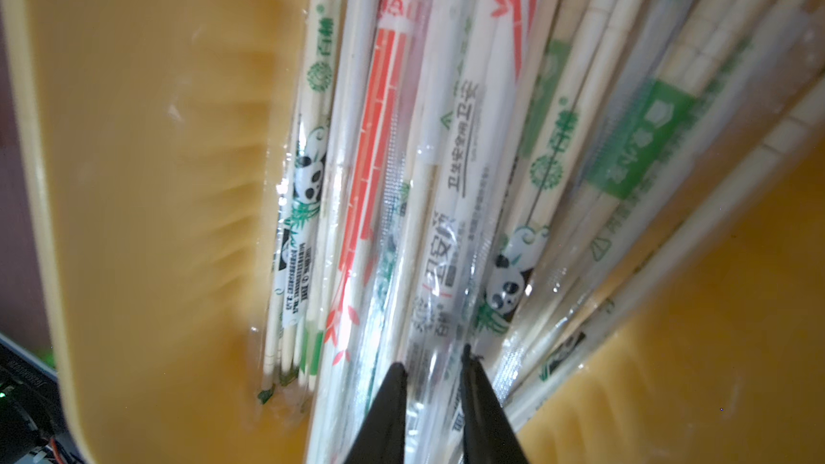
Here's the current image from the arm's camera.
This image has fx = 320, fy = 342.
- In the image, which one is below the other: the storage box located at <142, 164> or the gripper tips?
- In the image, the gripper tips are below the storage box located at <142, 164>.
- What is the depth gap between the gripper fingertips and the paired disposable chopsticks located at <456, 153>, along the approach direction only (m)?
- The forward distance from the fingertips along the tool axis to the paired disposable chopsticks located at <456, 153> is 0.010 m.
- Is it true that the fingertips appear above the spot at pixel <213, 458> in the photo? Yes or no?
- Yes.
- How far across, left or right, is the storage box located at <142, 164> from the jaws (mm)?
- Relative to the jaws, the side-to-side position of the storage box located at <142, 164> is 80 mm left.
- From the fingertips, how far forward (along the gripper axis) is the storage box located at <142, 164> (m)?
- Projected onto the approach axis, the distance from the fingertips to the storage box located at <142, 164> comes to 0.017 m.
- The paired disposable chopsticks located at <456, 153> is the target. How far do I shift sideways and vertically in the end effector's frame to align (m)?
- In the end effector's frame, pointing the fingers straight at the paired disposable chopsticks located at <456, 153> calls for a shift of 0.003 m right and 0.063 m up.
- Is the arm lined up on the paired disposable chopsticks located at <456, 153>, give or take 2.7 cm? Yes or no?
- No.
